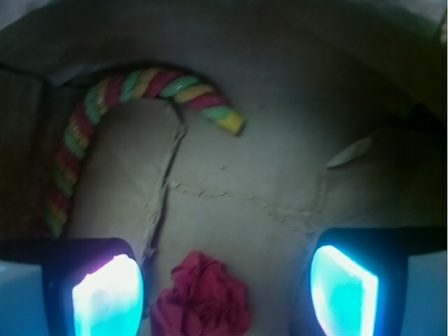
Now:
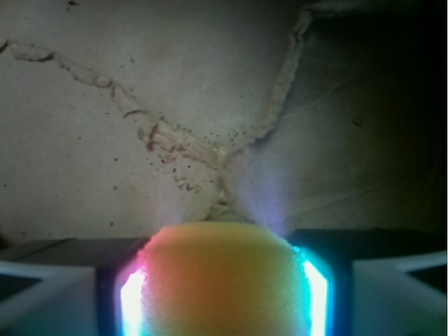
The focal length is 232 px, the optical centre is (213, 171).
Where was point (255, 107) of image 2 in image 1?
[313, 190]
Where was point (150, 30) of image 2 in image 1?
[260, 171]
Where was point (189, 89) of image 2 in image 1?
[283, 191]
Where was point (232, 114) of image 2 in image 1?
[304, 196]
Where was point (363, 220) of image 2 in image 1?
[378, 226]
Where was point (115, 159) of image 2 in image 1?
[263, 227]
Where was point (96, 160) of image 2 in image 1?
[256, 229]
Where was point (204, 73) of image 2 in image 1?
[287, 182]
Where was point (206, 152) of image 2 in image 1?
[298, 214]
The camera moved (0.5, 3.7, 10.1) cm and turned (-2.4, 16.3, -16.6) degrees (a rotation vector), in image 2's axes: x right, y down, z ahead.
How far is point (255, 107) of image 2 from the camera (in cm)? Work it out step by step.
In image 1: (313, 190)
Lens distortion: small
Corrected for the turn = (313, 190) rotated by (2.4, -16.3, 16.6) degrees = (235, 196)
Disparity in y = 196 − 107 = 89 px
Pixels from centre = 196 − 171 = 25 px
Depth = (focal length × move down − pixels from centre × move ahead) ÷ disparity = (232 × 3.7 − 25 × 10.1) ÷ 89 = (858.4 − 252.5) ÷ 89 = 605.9 ÷ 89 = 6.8 cm
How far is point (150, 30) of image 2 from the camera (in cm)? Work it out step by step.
In image 1: (260, 171)
Lens distortion: too large to triangulate
Depth by eye ≈ 6.5 cm
